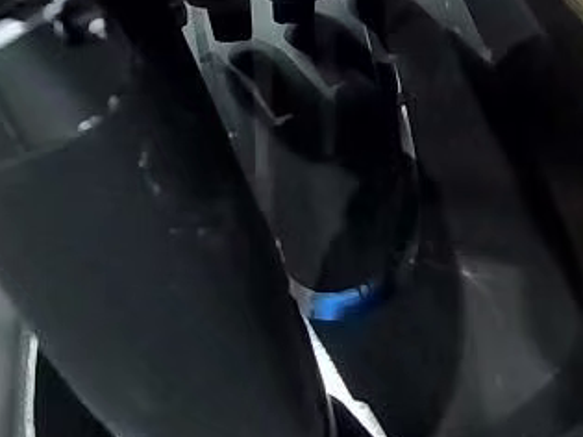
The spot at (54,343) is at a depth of 66 mm.
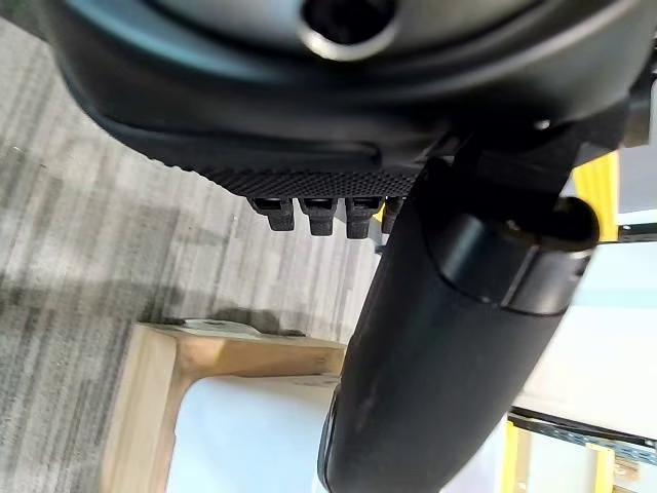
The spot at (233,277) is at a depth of 653 mm.
